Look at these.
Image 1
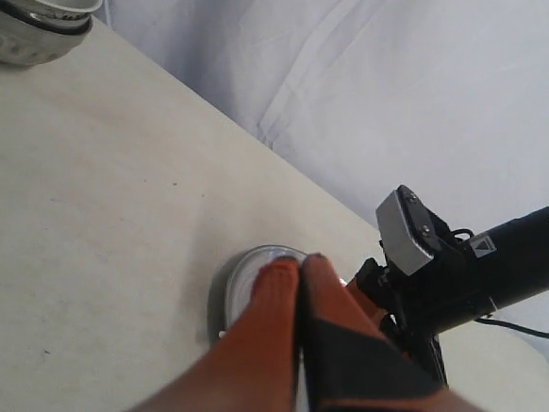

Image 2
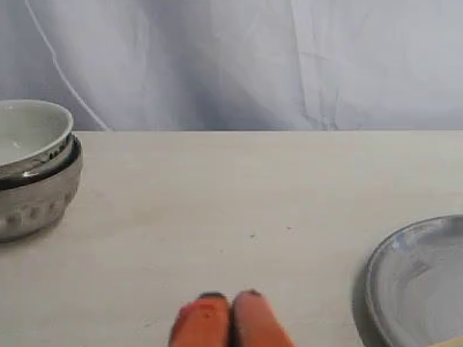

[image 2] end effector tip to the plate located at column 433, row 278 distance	373 mm
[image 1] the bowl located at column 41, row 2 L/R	Left
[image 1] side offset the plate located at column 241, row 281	Left by 51 mm
